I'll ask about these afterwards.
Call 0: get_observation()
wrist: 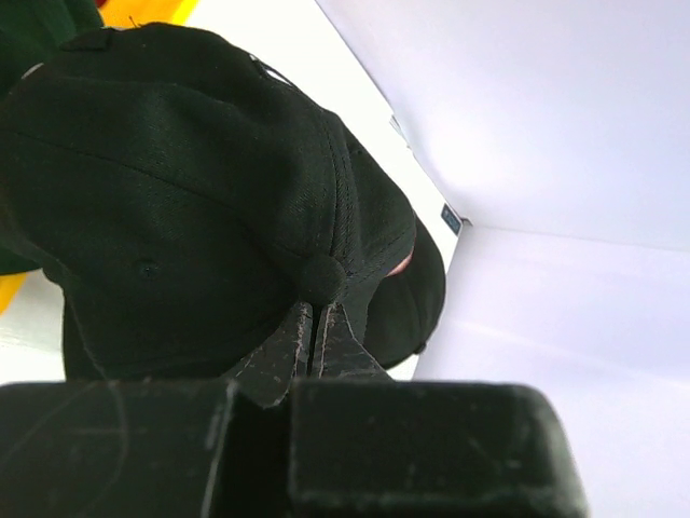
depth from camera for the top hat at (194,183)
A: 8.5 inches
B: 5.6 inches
B: 5.6 inches
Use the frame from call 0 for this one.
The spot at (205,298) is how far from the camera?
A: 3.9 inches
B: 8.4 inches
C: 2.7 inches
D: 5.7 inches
D: 5.7 inches
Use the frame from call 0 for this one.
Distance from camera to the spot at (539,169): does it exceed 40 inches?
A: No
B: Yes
A: No
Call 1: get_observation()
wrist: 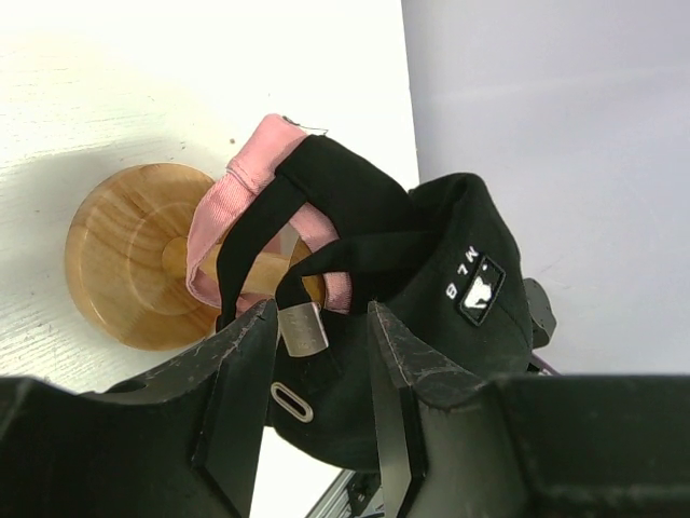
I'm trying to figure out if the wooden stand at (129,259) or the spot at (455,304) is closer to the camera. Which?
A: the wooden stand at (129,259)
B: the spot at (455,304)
B: the spot at (455,304)
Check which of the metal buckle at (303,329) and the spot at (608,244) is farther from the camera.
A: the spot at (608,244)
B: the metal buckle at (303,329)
A: the spot at (608,244)
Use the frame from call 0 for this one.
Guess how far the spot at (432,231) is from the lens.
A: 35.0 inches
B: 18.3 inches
A: 35.0 inches
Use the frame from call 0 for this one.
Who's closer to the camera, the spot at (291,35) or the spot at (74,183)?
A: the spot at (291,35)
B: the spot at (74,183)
B: the spot at (74,183)
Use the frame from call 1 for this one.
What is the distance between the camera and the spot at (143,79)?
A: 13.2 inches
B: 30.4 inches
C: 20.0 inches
A: 13.2 inches
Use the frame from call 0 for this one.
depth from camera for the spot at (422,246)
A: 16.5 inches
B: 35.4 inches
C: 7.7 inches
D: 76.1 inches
A: 16.5 inches
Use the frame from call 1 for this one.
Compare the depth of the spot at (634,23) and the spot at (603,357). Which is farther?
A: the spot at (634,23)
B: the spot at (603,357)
B: the spot at (603,357)
